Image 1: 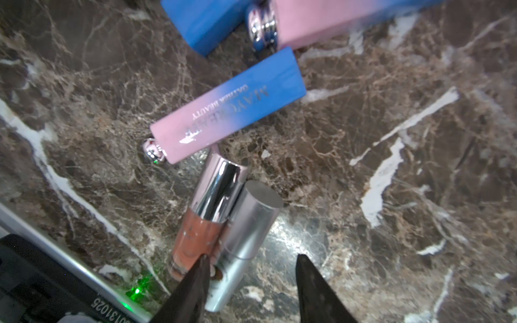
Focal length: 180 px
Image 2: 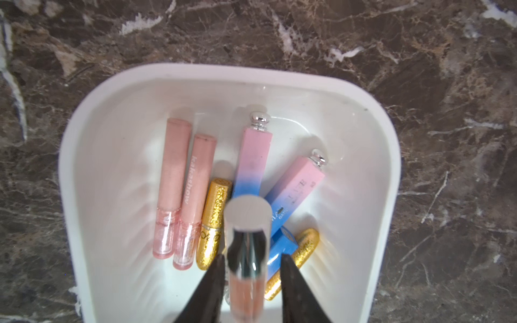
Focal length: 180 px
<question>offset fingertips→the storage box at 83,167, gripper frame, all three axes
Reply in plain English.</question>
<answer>You'd move 8 cm to the left, 5 cm up and 1 cm forward.</answer>
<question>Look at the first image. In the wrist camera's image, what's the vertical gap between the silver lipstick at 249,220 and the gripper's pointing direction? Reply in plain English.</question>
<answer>2 cm up.</answer>
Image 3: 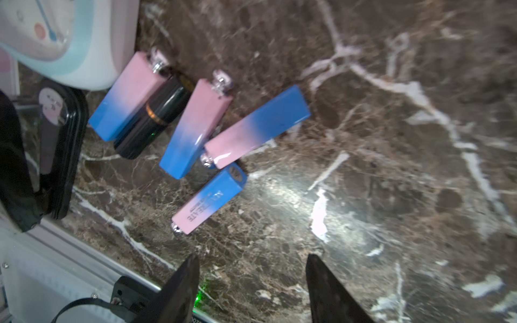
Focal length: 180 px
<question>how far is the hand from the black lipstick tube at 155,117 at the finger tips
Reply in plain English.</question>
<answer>Roughly 11 cm.</answer>
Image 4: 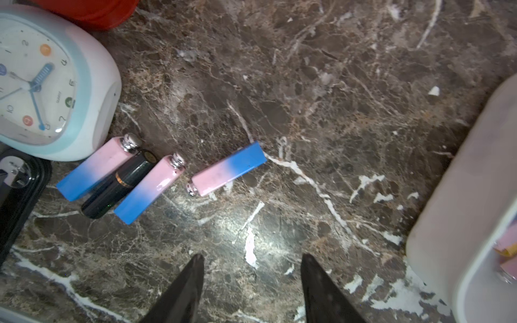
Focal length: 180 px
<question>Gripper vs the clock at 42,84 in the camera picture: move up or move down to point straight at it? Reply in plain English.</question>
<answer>Up, in its own frame.</answer>
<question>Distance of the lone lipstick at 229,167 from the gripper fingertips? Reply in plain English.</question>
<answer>Around 9 cm, I'd say.</answer>
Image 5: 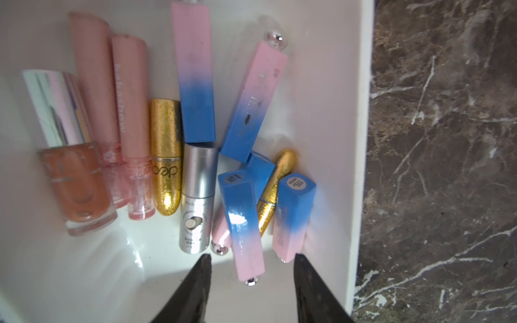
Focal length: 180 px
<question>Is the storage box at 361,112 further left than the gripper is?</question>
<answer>No.</answer>
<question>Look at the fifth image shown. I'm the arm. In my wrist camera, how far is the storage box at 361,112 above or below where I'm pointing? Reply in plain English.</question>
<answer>A correction of 7 cm up.</answer>
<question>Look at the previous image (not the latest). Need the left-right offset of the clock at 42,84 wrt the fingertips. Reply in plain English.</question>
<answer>It comes to 16 cm to the left.</answer>
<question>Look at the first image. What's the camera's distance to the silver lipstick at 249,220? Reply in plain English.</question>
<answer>It's roughly 9 cm from the lens.</answer>
